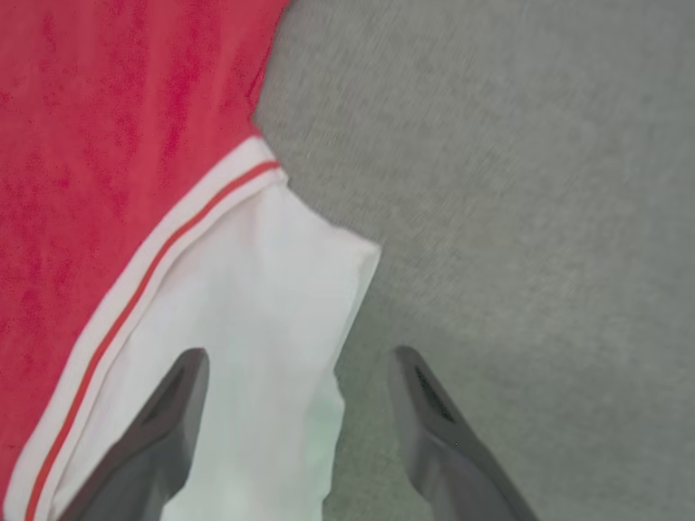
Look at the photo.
If I drew a straight line from the point at (560, 337) to the point at (368, 236), how long would it be, in mm? Number only. 74
Which sits in front relative to the camera, the point at (280, 119) or the point at (658, 46)? point at (280, 119)
Compute the depth of the point at (660, 217) in camera coordinates. Answer in mm. Number only. 178
How far from the camera would you say the point at (123, 110) is, in mm? Number only. 164
In the actual world, the point at (658, 46) is how far from the point at (673, 265), in mm? Number only. 92
Guess how far the point at (673, 265) is from the lens. Answer in mm. Number only. 174
Can you tell if the point at (560, 337) is more than 100 mm away from the camera? (yes/no) yes
Could you tell me how far apart the point at (123, 110) and the point at (660, 217) really are, in mm? Number only. 204
